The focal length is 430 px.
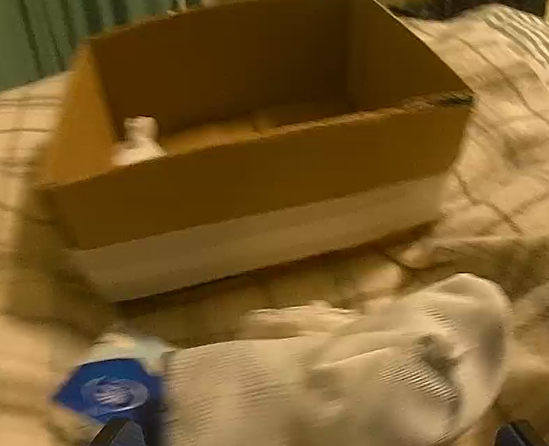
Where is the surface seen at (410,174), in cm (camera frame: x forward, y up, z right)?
(22.0, 2.8, 7.2)

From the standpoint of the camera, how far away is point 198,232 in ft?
0.69

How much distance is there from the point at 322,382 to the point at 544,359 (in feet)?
0.34

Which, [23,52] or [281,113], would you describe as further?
[23,52]

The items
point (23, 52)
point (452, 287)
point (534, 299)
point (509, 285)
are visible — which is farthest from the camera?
point (23, 52)

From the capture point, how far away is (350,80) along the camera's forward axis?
0.37m

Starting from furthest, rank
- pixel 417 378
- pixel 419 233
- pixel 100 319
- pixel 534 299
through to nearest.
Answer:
pixel 419 233, pixel 100 319, pixel 534 299, pixel 417 378

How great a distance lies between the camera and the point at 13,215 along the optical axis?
267mm

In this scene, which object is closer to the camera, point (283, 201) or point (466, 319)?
point (466, 319)

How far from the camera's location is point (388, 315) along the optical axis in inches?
5.09

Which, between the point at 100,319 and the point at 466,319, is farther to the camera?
the point at 100,319

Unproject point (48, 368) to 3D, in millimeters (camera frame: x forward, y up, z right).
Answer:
(188, -68, -118)

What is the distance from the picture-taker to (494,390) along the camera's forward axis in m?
0.12

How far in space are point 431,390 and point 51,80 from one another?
18.25 inches

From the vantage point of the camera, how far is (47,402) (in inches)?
6.87

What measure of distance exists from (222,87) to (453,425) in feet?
1.04

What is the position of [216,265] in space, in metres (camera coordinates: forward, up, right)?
(0.230, -0.023, -0.032)

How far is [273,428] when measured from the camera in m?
0.12

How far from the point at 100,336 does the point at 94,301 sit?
26 mm

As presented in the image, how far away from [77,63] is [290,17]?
16.8cm

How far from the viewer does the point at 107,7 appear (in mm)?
1931

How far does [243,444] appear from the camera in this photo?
0.12 meters
